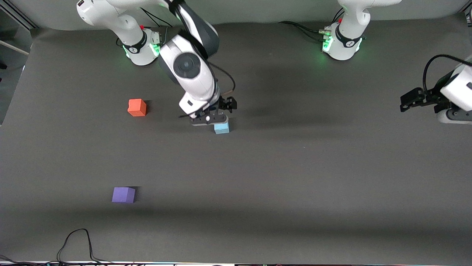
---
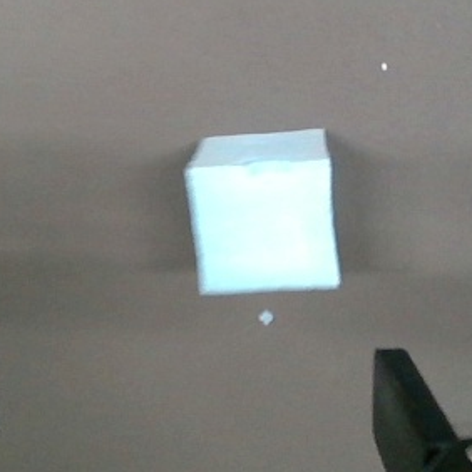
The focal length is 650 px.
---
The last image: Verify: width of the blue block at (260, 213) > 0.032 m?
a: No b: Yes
b
